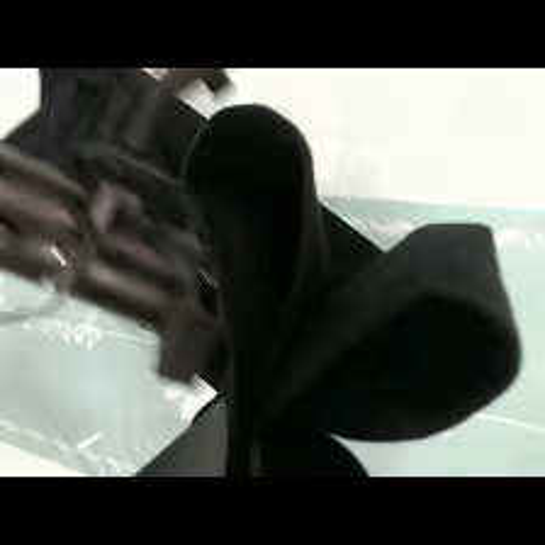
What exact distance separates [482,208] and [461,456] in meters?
0.17

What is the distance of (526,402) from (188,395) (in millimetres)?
254

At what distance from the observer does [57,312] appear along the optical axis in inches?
21.40

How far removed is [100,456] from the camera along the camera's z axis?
51.6 cm

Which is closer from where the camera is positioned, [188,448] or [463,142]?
[188,448]

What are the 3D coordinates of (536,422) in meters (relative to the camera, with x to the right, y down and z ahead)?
(0.189, 0.075, 0.354)

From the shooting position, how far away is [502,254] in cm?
36.9

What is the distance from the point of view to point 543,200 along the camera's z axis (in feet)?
1.17

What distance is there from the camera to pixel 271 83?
0.45 meters

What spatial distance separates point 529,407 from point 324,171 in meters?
0.22

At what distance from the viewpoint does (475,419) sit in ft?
1.22

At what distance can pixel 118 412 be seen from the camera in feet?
1.66

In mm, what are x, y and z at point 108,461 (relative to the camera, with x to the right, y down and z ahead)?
(-118, 145, 512)

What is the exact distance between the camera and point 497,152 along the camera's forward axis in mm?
370

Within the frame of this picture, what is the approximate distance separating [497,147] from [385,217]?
0.275 feet

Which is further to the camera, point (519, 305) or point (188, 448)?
point (519, 305)

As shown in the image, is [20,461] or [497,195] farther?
[20,461]

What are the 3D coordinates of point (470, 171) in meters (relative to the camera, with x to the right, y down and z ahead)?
(0.158, -0.089, 0.378)

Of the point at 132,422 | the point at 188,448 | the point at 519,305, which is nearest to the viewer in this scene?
the point at 188,448

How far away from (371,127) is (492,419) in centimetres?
22.0

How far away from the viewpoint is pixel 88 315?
52.6cm

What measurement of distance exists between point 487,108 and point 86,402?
1.346ft

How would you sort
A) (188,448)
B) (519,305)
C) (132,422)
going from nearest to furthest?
(188,448)
(519,305)
(132,422)
